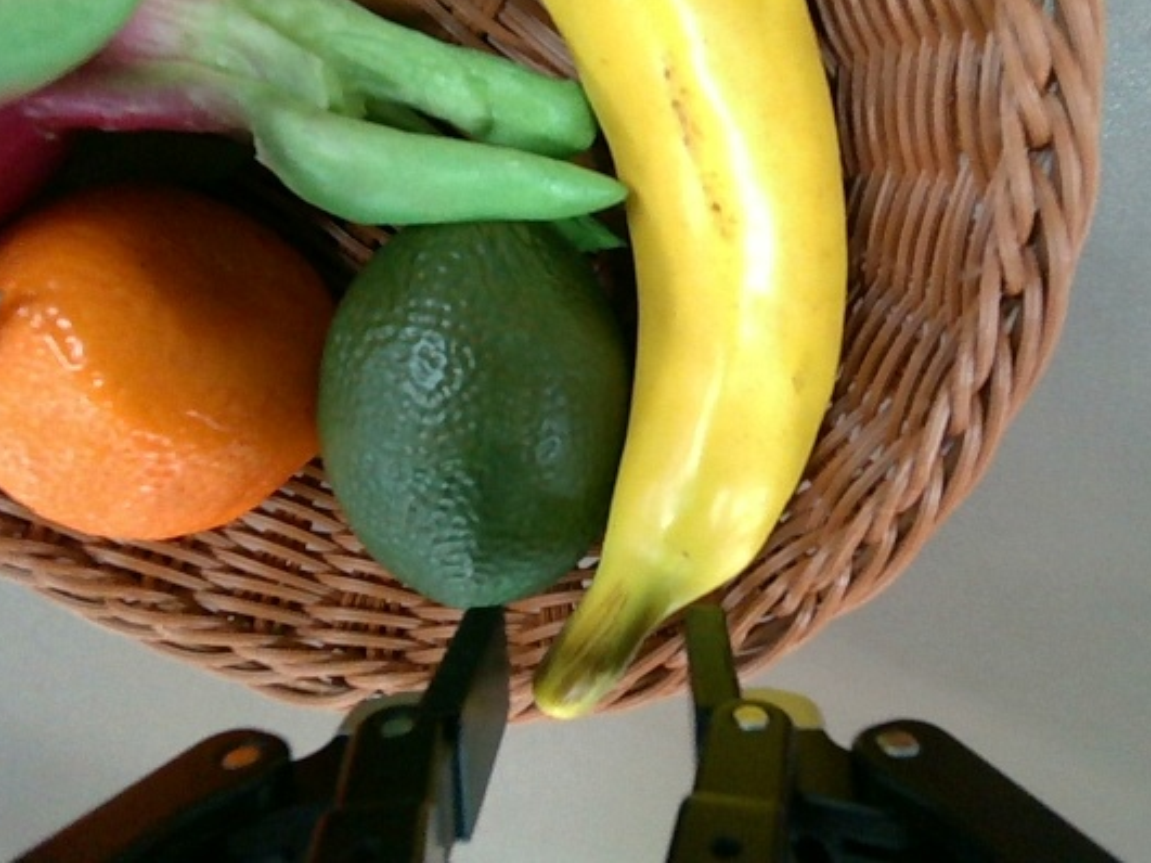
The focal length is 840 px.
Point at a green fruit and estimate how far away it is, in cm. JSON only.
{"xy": [473, 406], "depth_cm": 14.5}
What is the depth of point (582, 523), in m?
0.160
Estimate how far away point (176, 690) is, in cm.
29.3
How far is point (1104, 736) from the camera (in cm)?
26.9
